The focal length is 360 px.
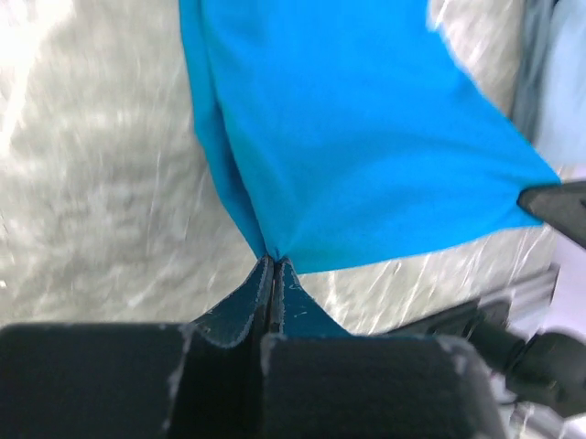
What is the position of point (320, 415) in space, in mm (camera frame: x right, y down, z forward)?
(2, 16, 29)

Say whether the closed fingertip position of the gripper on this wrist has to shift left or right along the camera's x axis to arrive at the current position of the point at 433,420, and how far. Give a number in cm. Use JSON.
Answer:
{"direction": "right", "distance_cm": 1.7}

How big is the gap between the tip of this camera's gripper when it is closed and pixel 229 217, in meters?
0.113

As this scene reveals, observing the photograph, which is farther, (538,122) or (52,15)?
(538,122)

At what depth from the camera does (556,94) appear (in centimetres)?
40.5

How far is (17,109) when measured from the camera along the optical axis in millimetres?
175

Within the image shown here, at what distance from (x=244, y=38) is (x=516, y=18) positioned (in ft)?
1.146

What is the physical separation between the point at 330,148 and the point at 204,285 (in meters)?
0.130

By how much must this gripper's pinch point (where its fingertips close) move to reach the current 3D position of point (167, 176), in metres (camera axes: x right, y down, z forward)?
(-0.072, -0.046, 0.074)

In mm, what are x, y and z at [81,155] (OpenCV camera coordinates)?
(-115, -37, 194)

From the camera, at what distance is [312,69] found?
9.62 inches

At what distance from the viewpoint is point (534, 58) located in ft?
1.306

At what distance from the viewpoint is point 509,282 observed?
1.809 ft

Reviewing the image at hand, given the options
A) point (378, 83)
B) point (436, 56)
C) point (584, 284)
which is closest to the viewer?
point (378, 83)

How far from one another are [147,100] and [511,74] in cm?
41.3

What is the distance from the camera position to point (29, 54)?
0.172 m

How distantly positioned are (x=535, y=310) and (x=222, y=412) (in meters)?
0.751

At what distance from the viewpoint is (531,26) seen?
393mm

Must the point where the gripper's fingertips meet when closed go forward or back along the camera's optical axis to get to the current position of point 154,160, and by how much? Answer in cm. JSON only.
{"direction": "forward", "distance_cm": 6.7}

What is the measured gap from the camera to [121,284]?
0.223m

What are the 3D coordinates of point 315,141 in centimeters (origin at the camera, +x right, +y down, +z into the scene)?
(1.5, -5.1, 22.9)

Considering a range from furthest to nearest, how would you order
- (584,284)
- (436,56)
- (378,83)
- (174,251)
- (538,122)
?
(584,284)
(538,122)
(436,56)
(378,83)
(174,251)

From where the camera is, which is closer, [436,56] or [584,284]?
[436,56]

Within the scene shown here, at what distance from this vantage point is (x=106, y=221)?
209 millimetres

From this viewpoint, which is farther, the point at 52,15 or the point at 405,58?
the point at 405,58

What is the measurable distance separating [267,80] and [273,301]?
172 millimetres

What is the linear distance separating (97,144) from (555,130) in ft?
1.583
